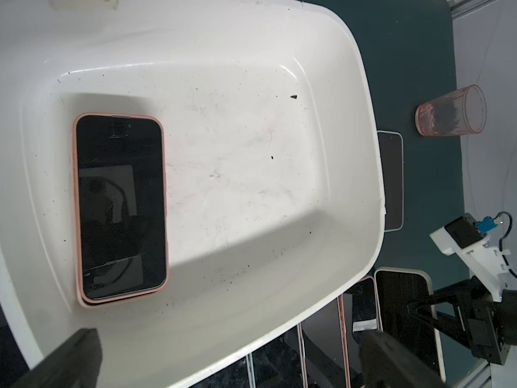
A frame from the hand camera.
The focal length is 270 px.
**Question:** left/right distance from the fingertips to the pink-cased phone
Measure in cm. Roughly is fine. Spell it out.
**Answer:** left nine centimetres

